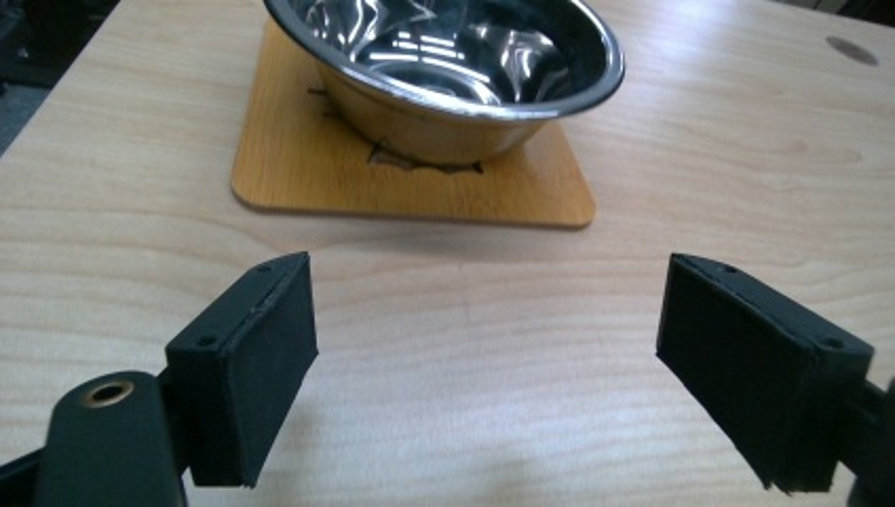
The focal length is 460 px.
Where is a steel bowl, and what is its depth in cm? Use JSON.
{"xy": [452, 72], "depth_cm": 22.1}
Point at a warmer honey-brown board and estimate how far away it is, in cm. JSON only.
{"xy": [307, 172], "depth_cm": 16.7}
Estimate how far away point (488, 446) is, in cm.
12.4
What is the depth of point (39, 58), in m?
1.106
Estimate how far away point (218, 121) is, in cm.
17.8
